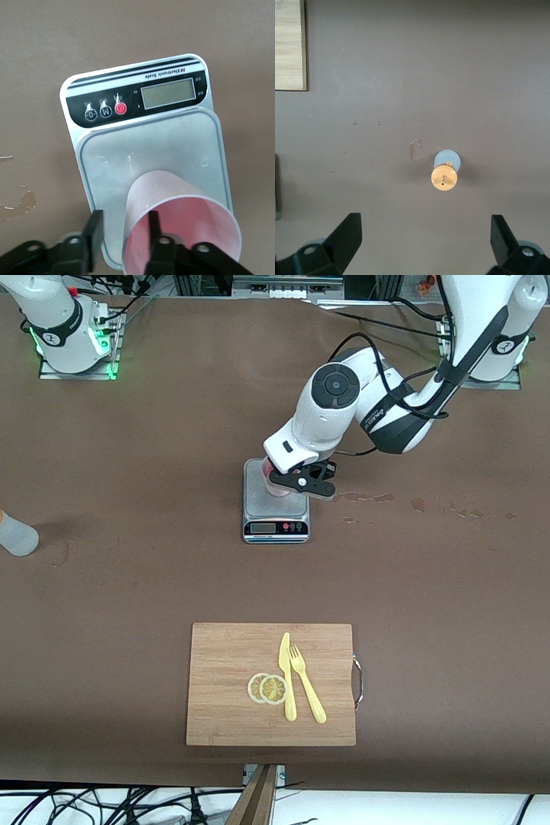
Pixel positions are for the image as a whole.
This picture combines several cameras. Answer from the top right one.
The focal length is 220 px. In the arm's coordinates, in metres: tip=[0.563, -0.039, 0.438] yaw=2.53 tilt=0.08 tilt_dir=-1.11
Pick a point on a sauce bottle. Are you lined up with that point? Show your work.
Sauce bottle: at (445, 171)
Going straight down, the gripper lands at: (448, 147)
Gap right in the image ≈ -0.002 m
Gap up in the image ≈ -0.028 m
Image right, in the arm's axes = (cos(yaw), sin(yaw)) = (cos(2.53), sin(2.53)) = (-0.819, 0.574)
Image up, in the arm's axes = (-sin(yaw), cos(yaw)) = (-0.574, -0.819)
Move = gap right × image right + gap up × image up = -0.002 × (-0.819, 0.574) + (-0.028) × (-0.574, -0.819) = (0.018, 0.022) m
New position = tip + move = (0.563, -0.039) + (0.018, 0.022) = (0.581, -0.017) m
Distance to move = √(0.018² + 0.022²) = 0.028 m
Lined up (within 0.02 m)? 0.028 ≥ 0.02, so no
